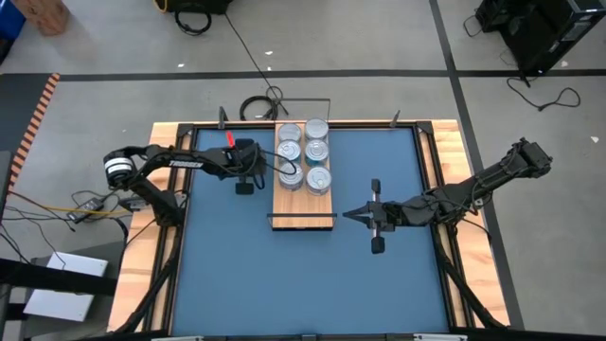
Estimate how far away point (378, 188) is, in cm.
75.8
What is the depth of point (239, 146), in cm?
100.7
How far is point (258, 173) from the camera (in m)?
0.98
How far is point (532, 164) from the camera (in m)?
0.72
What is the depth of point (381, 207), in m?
0.70
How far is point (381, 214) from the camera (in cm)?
69.4
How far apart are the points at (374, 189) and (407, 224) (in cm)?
11.3
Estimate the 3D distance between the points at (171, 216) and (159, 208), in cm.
5.4
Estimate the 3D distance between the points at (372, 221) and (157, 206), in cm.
61.4
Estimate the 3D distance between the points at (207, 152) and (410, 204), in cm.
53.4
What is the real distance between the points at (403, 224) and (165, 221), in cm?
70.5
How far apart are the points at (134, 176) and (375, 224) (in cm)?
58.5
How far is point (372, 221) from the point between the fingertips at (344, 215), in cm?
7.7
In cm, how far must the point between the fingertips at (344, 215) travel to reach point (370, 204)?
7.9
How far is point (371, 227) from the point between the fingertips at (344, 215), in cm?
7.9
